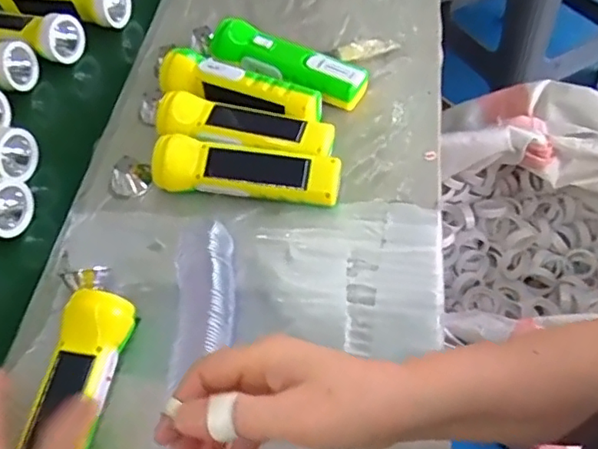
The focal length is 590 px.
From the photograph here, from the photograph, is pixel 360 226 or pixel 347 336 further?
pixel 360 226

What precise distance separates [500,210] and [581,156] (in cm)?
17.5

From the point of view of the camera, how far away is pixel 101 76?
2.192ft

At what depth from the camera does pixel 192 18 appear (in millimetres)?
626

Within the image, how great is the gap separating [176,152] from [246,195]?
69 mm

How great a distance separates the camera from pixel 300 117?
0.53 m

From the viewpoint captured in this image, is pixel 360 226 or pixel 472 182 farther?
pixel 472 182

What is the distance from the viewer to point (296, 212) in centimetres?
50.9

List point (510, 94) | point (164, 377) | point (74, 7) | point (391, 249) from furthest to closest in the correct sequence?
point (510, 94)
point (74, 7)
point (391, 249)
point (164, 377)

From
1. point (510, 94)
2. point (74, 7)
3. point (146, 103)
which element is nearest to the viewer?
point (146, 103)

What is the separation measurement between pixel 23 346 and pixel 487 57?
115.4cm

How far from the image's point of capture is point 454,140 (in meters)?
0.75

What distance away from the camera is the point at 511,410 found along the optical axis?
13.08 inches

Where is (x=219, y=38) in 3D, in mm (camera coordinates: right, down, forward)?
(-77, -180, 570)

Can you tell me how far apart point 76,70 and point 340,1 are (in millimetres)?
298

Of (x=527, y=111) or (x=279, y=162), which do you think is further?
(x=527, y=111)

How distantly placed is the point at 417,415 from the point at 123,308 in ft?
0.76

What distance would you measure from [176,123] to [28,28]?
20.9cm

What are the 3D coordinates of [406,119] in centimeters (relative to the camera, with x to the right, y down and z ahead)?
(10.1, -9.9, 55.3)

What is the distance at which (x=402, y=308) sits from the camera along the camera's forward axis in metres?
0.45

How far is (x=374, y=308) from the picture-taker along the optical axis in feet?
1.50

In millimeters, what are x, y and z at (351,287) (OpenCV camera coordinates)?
(42, 50, 468)

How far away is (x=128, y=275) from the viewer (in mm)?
490
